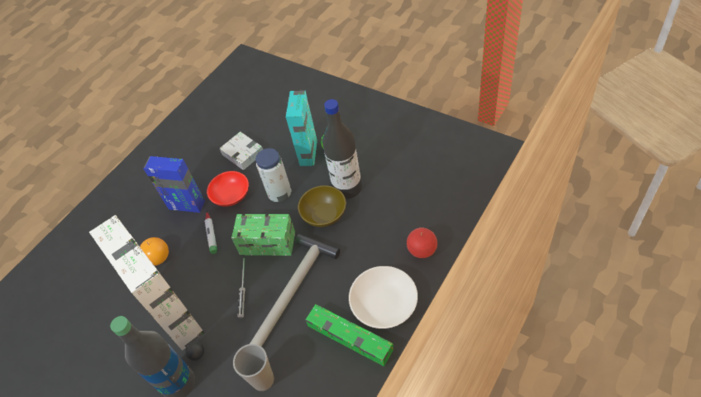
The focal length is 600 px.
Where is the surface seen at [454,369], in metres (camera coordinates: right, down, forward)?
(0.188, 0.309, 1.082)

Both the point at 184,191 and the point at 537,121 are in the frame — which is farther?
the point at 184,191

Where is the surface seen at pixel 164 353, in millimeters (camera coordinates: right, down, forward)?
(-356, 296, 1139)

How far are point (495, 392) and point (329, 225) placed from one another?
0.995m

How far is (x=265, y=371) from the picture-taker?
1190 mm

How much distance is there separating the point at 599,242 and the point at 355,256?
132.1cm

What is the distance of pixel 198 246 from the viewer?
1.494m

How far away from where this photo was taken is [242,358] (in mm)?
1215

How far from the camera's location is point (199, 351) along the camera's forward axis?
4.241 feet

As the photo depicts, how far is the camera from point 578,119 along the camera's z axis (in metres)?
1.279

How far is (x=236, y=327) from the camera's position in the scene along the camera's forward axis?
1352 millimetres

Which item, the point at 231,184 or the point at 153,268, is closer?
the point at 153,268

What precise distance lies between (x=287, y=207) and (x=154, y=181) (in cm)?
33.5

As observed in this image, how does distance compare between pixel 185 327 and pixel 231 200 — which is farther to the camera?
pixel 231 200

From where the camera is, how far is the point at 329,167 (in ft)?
4.764

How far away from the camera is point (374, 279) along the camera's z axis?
1366 mm

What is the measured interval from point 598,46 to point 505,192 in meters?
0.424

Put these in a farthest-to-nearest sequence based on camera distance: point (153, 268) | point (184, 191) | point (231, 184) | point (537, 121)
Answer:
1. point (231, 184)
2. point (184, 191)
3. point (153, 268)
4. point (537, 121)

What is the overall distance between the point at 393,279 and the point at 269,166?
0.399m

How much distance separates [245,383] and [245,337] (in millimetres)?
104

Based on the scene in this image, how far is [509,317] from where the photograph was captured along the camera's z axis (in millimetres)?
1611

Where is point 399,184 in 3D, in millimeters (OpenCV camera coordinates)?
(127, -35, 1537)

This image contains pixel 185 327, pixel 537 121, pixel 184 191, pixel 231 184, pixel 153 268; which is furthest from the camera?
pixel 231 184
